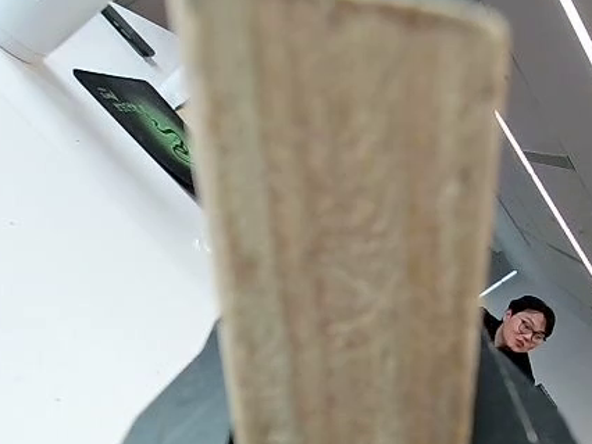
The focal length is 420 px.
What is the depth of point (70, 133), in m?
0.414
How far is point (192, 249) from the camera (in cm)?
47.8
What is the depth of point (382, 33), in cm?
4.2
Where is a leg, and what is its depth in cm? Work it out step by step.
Location: (335, 255)
Endpoints: (214, 266), (487, 266)
Apparent span = 487 - 214 = 273 px
Actual span ≈ 3.2 cm
Distance from the camera = focal length × actual span / apparent span = 420 × 3.2 / 273 = 4.9 cm
